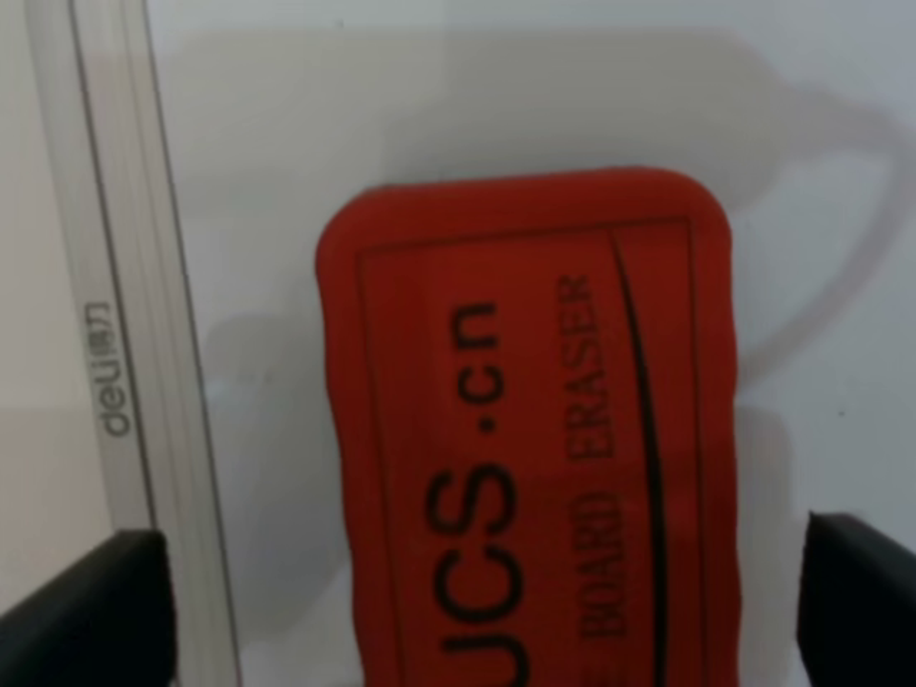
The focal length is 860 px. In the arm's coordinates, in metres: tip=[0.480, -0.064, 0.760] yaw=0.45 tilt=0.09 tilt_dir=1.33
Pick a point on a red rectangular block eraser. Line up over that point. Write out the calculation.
Red rectangular block eraser: at (530, 431)
Spot straight below the gripper: (486, 559)
Gap right in the image: about 0.006 m
Gap up in the image: about 0.018 m
Image right, in the arm's axes = (cos(yaw), sin(yaw)) = (cos(0.45), sin(0.45)) = (0.900, 0.435)
Image up, in the arm's axes = (-sin(yaw), cos(yaw)) = (-0.435, 0.900)
Move = gap right * image right + gap up * image up = 0.006 * (0.900, 0.435) + 0.018 * (-0.435, 0.900) = (-0.002, 0.019) m
New position = tip + move = (0.480, -0.064) + (-0.002, 0.019) = (0.478, -0.045) m
Length of the move = sqrt((-0.002)^2 + 0.019^2) = 0.019 m
Lined up before moving (within 0.02 m)? 0.019 < 0.02, so yes
